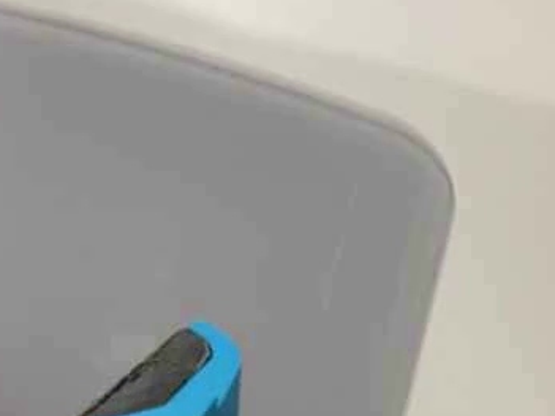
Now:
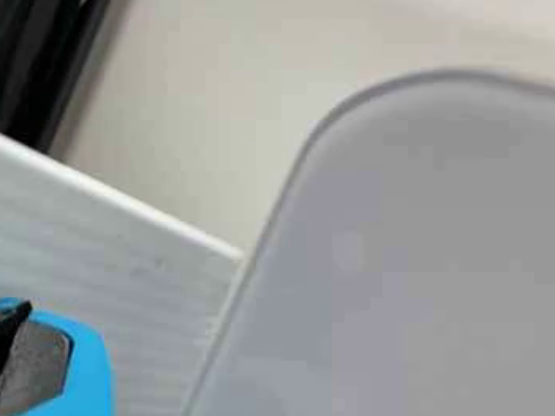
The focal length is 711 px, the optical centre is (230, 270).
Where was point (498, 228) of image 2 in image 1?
[2, 96]
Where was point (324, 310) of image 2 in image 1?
out of view
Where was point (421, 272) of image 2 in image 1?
out of view
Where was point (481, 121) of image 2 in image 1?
out of view
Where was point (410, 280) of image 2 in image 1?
out of view
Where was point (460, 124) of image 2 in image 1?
out of view
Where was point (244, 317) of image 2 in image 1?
out of view
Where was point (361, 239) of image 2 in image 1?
out of view
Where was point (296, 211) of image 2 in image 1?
out of view
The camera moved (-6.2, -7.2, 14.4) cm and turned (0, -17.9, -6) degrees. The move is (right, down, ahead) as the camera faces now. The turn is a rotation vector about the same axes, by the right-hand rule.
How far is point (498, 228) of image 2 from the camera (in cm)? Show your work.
Same point in image 1: (2, 96)
Lens distortion: small
With the camera's turn undone = (2, 96) rotated by (0, 17.9, 6) degrees = (249, 93)
Parallax in x = 249 - 498 = -249 px
Pixels from centre = 249 - 230 = 19 px
Depth = (focal length · move right - pixels from centre · move ahead) / parallax = (711 · (-6.2) - 19 · 14.4) / (-249) = (-4408.2 - 273.6) / (-249) = -4681.8 / (-249) = 18.8 cm
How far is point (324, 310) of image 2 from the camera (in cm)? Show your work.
Same point in image 1: out of view, so can't triangulate
Depth ≈ 20.1 cm
